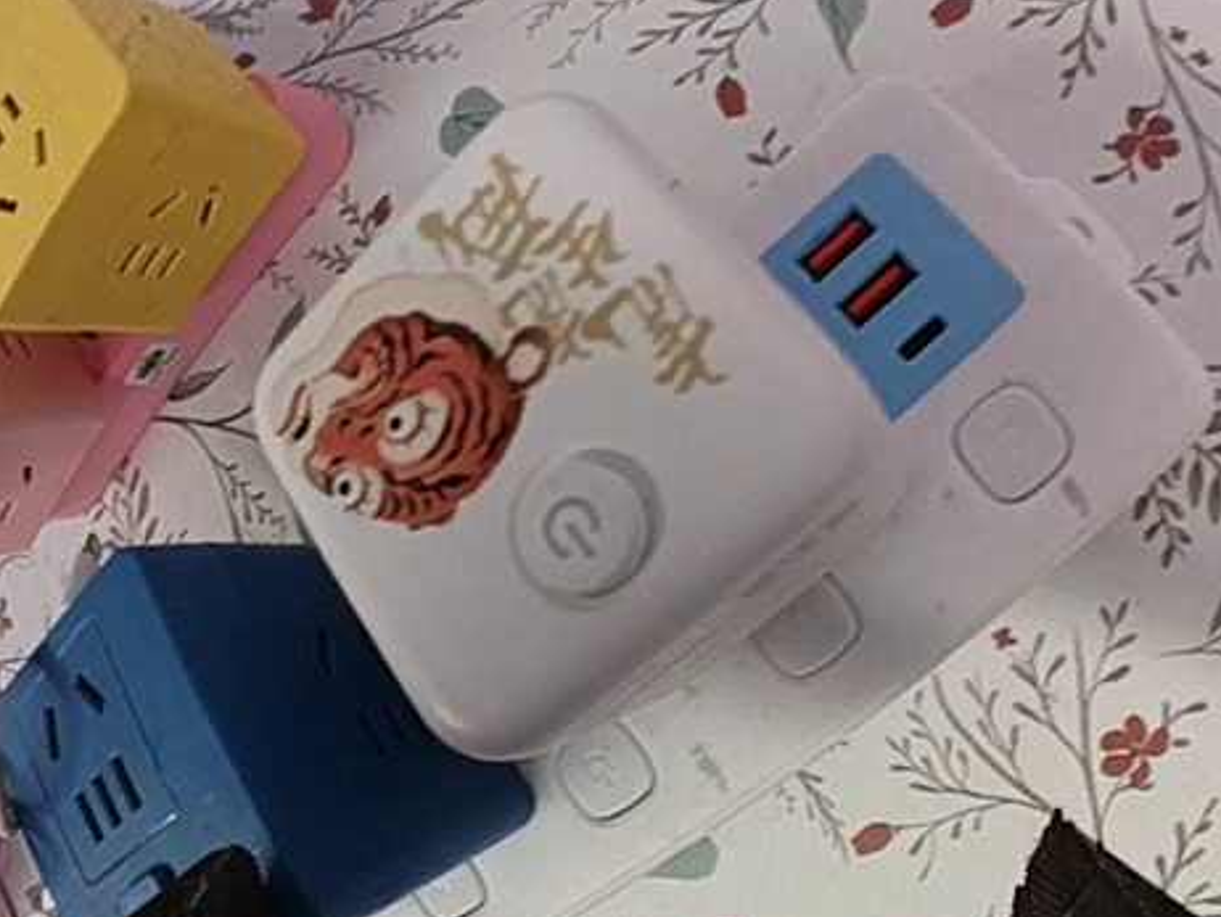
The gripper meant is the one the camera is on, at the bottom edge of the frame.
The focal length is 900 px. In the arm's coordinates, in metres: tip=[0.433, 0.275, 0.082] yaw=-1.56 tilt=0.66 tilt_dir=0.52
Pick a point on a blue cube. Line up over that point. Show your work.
Blue cube: pixel (239, 741)
Going straight down, the gripper lands at: (745, 807)
Offset right in the picture ≈ -0.050 m
Offset up in the picture ≈ 0.018 m
Picture right, in the arm's axes = (cos(yaw), sin(yaw)) = (cos(-1.56), sin(-1.56)) = (0.011, -1.000)
Picture up, in the arm's axes = (-sin(yaw), cos(yaw)) = (1.000, 0.011)
Move = offset right × picture right + offset up × picture up = -0.050 × (0.011, -1.000) + 0.018 × (1.000, 0.011) = (0.017, 0.050) m
Target = tip + move = (0.433, 0.275) + (0.017, 0.050) = (0.450, 0.325) m
Length of the move = √(0.017² + 0.050²) = 0.053 m
Lined up to begin with (within 0.02 m)? 0.053 ≥ 0.02, so no
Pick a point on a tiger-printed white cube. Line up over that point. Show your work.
Tiger-printed white cube: pixel (556, 453)
Going straight down, the gripper lands at: (745, 807)
Offset right in the picture ≈ -0.001 m
Offset up in the picture ≈ 0.050 m
Picture right, in the arm's axes = (cos(yaw), sin(yaw)) = (cos(-1.56), sin(-1.56)) = (0.011, -1.000)
Picture up, in the arm's axes = (-sin(yaw), cos(yaw)) = (1.000, 0.011)
Move = offset right × picture right + offset up × picture up = -0.001 × (0.011, -1.000) + 0.050 × (1.000, 0.011) = (0.050, 0.002) m
Target = tip + move = (0.433, 0.275) + (0.050, 0.002) = (0.483, 0.277) m
Length of the move = √(0.050² + 0.002²) = 0.050 m
Lined up to begin with (within 0.02 m)? 0.050 ≥ 0.02, so no
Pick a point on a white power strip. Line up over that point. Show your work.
White power strip: pixel (950, 479)
Going straight down, the gripper lands at: (745, 807)
Offset right in the picture ≈ 0.033 m
Offset up in the picture ≈ 0.050 m
Picture right, in the arm's axes = (cos(yaw), sin(yaw)) = (cos(-1.56), sin(-1.56)) = (0.011, -1.000)
Picture up, in the arm's axes = (-sin(yaw), cos(yaw)) = (1.000, 0.011)
Move = offset right × picture right + offset up × picture up = 0.033 × (0.011, -1.000) + 0.050 × (1.000, 0.011) = (0.050, -0.032) m
Target = tip + move = (0.433, 0.275) + (0.050, -0.032) = (0.483, 0.243) m
Length of the move = √(0.050² + (-0.032)²) = 0.059 m
Lined up to begin with (within 0.02 m)? 0.059 ≥ 0.02, so no
